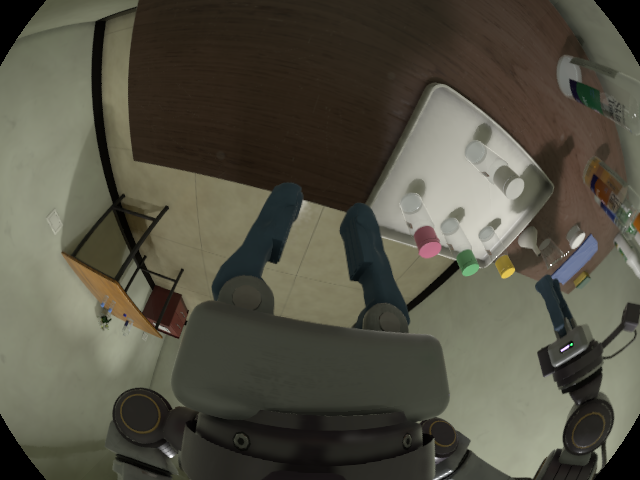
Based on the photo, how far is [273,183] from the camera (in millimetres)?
259

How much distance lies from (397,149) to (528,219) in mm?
267

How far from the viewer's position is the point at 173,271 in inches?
73.43

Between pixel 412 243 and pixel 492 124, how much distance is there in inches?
7.64

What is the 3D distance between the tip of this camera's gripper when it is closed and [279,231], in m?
0.04

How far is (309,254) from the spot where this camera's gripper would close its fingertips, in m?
1.44

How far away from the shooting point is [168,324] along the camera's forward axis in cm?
189.7

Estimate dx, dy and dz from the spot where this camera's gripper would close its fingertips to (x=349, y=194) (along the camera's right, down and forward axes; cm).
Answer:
(3.5, -3.9, 14.4)

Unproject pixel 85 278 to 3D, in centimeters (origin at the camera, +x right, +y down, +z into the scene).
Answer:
(-152.8, 25.1, 82.1)

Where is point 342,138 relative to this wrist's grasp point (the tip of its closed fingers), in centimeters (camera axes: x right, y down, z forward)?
(2.3, -9.1, 9.4)

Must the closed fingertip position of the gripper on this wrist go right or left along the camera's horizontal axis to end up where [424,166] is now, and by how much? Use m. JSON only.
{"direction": "right", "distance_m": 0.120}

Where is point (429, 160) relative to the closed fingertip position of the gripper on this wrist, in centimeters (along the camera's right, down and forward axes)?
(12.5, -7.5, 9.8)

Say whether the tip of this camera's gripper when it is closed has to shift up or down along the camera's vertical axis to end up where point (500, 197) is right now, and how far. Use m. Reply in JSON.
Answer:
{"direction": "up", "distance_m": 0.045}

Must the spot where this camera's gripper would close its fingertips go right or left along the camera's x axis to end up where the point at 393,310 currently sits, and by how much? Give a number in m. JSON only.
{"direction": "right", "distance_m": 0.026}

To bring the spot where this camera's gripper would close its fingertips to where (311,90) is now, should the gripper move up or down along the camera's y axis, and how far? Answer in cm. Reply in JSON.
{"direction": "up", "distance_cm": 13.0}

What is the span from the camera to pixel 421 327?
169.4 centimetres

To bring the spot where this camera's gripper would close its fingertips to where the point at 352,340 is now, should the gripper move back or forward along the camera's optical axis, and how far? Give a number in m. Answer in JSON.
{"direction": "back", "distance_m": 0.073}

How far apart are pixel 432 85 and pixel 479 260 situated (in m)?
0.32

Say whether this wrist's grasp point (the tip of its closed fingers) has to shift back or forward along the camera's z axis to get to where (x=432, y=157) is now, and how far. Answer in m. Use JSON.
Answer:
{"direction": "forward", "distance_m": 0.095}

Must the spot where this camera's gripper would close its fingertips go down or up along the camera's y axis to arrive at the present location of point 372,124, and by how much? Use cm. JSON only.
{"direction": "up", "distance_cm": 10.3}
